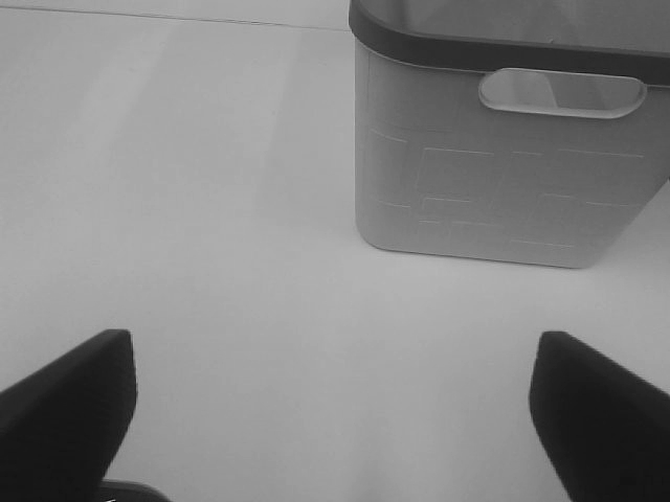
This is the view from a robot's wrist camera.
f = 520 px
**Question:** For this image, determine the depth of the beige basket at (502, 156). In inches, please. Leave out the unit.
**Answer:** 13.5

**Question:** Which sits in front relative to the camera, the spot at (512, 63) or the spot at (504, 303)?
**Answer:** spot at (512, 63)

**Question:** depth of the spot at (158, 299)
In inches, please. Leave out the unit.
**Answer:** 16.0

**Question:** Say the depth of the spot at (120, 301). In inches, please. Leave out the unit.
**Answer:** 16.0

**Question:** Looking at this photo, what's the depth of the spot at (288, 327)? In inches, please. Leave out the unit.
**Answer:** 15.6

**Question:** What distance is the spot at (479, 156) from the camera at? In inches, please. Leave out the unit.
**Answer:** 13.6

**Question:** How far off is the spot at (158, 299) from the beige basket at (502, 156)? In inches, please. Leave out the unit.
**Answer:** 10.8

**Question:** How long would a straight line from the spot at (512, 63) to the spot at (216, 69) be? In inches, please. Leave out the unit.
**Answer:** 15.7

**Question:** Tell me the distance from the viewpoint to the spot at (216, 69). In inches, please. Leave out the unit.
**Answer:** 23.7

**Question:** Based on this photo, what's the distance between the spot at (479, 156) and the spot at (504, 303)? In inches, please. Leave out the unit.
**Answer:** 5.4

